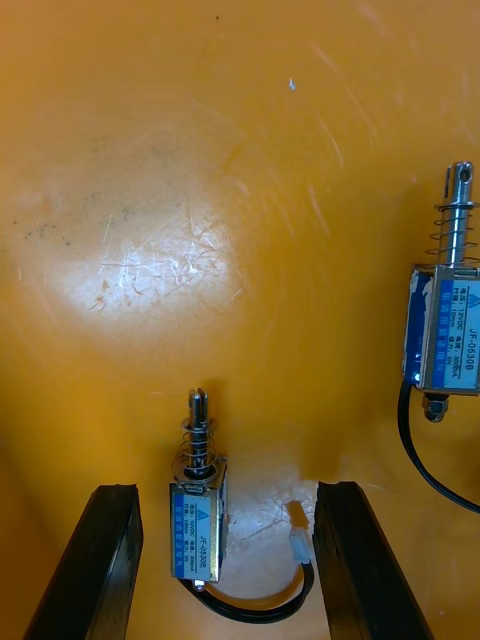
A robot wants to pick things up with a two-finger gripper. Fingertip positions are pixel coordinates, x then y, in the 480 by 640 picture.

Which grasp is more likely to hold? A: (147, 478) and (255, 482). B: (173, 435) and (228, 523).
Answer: A

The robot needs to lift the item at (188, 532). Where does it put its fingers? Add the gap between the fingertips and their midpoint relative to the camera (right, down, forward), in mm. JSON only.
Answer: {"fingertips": [[139, 467], [264, 473]], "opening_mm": 37, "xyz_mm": [-9, 47, 114]}

